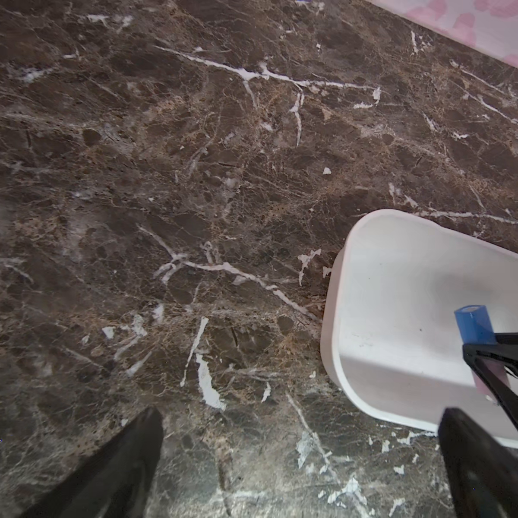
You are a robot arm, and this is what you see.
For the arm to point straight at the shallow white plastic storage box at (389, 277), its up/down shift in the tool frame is 0.075 m down.
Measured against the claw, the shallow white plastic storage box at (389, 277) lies right.
